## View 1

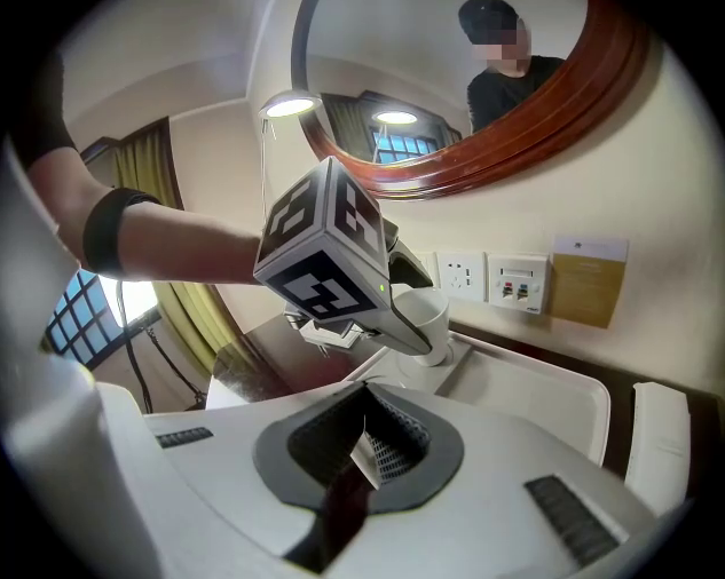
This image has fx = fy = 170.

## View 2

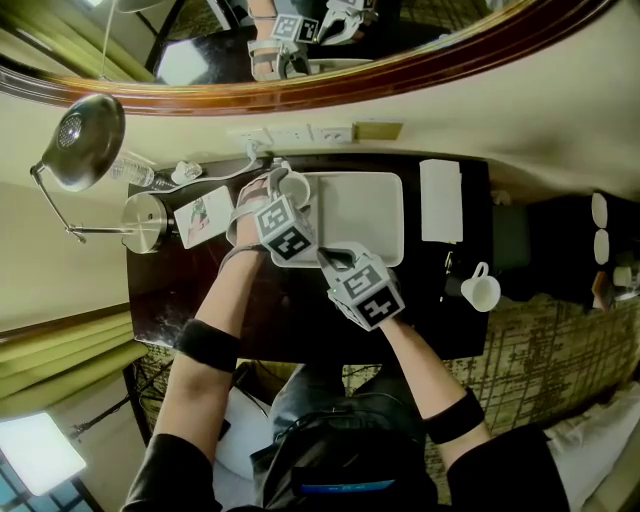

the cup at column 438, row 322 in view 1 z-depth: 0.183 metres
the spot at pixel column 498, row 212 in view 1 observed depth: 0.193 metres
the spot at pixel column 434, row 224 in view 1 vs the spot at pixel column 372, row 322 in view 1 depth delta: 0.154 metres
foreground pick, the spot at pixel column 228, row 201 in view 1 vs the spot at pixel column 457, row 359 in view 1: the spot at pixel column 457, row 359 in view 1
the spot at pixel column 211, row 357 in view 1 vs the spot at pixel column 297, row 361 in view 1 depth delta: 0.624 metres
